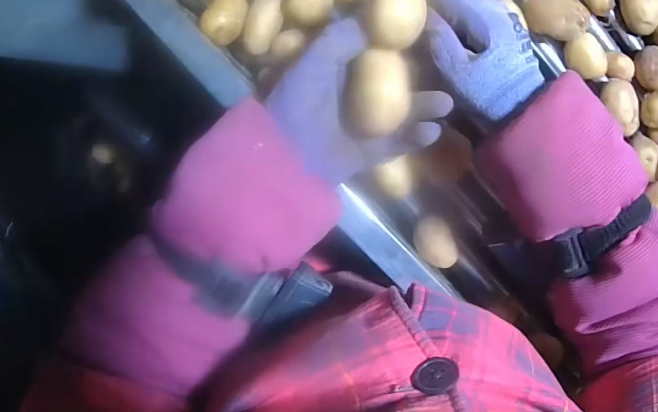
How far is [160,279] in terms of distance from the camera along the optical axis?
24.8cm

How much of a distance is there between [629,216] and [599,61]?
17.2cm

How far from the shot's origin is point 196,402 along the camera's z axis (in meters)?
0.247

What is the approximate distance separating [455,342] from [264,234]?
0.400 feet

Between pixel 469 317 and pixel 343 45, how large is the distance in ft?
0.561

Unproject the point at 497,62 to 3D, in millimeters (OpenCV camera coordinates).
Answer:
(100, -83, 239)

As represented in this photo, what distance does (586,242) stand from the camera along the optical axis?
0.804 feet

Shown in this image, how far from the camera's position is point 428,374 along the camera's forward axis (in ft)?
0.608

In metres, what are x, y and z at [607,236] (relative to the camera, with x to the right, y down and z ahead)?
(0.171, 0.023, 0.234)

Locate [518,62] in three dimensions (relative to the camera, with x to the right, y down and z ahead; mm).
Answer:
(114, -84, 238)

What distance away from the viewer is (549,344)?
36.4 cm

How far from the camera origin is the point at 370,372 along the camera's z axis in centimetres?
19.4

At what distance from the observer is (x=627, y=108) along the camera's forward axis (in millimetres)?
322

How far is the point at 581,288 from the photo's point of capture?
0.246 metres

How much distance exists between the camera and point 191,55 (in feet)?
1.000
